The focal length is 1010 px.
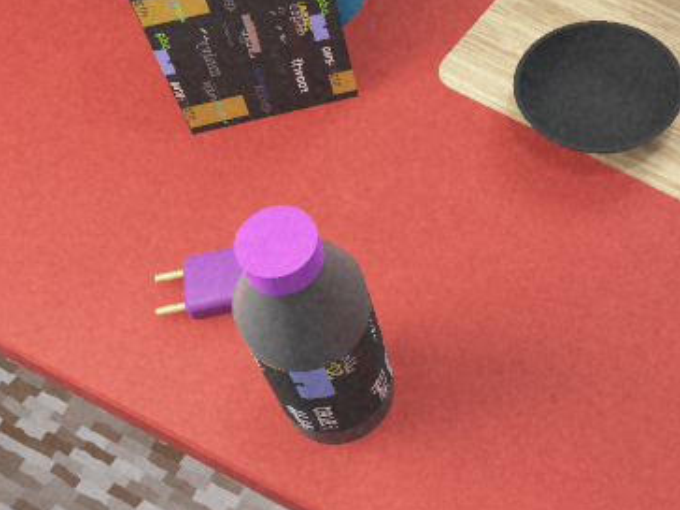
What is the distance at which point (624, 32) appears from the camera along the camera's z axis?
0.54m

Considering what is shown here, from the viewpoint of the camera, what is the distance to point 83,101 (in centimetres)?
60.3

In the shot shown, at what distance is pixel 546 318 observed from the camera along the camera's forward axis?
48.3 cm

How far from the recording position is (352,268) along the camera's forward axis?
1.305ft

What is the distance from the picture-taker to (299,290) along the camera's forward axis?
37.5 centimetres
